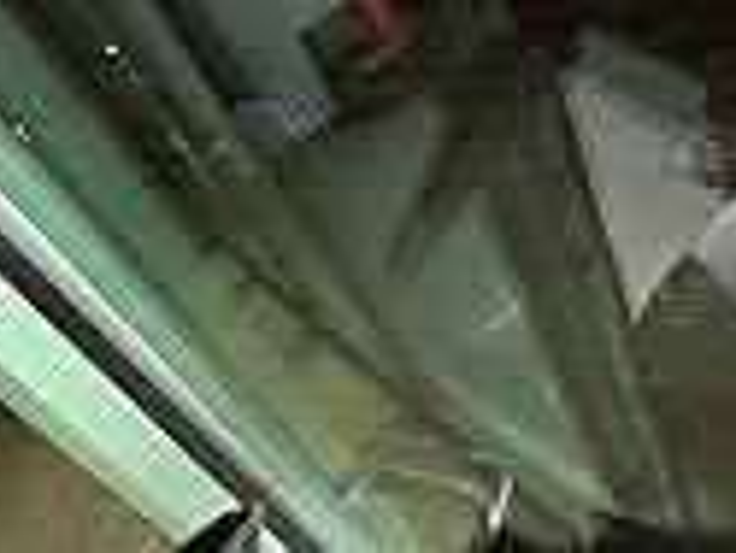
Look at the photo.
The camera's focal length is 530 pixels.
What depth would a depth sensor at the camera report for point (x=733, y=202)? I need it in centimetres. Return JSON.
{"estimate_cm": 18.5}
What depth would a depth sensor at the camera report for point (x=721, y=138)? I need it in centimetres. Return JSON.
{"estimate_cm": 17.2}
What depth would a depth sensor at the camera report for point (x=491, y=108)? I need it in centimetres. Return JSON.
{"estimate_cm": 22.9}
